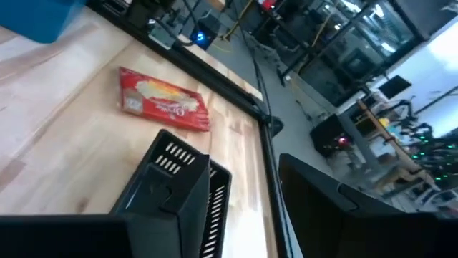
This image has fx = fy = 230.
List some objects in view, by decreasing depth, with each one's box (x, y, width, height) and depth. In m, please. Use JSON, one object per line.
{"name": "black monitor", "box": [379, 75, 32, 24], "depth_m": 3.528}
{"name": "red snack package", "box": [120, 67, 90, 64], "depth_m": 0.365}
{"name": "black plastic basket", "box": [111, 129, 121, 129], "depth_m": 0.298}

